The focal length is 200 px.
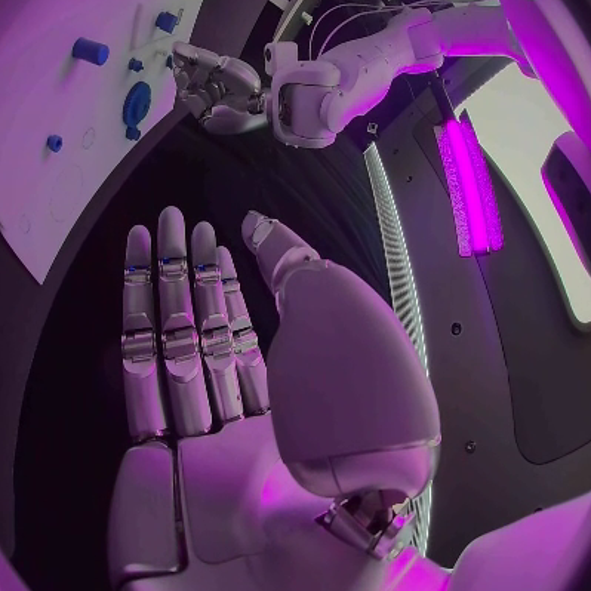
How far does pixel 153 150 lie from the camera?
37.4 centimetres

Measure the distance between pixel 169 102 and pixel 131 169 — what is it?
14.7 cm

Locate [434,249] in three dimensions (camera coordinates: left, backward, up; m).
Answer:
(-1.257, -1.541, 0.329)

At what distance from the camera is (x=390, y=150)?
223.5cm

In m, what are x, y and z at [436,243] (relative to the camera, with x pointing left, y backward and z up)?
(-1.276, -1.537, 0.372)

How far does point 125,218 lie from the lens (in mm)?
309

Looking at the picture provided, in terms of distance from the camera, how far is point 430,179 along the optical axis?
1682 millimetres

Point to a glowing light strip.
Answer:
(470, 187)

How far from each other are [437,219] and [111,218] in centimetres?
217.0

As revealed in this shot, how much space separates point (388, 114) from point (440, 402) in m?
2.871

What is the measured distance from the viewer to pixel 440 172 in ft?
5.166

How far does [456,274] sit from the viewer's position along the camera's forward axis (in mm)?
1319

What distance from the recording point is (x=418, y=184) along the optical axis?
5.921 feet

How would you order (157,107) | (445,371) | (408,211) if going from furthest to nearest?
(408,211), (445,371), (157,107)

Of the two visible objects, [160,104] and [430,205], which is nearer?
[160,104]

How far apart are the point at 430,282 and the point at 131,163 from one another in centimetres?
195.5

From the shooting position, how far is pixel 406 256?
177.3 centimetres

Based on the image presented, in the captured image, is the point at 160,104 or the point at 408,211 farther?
the point at 408,211
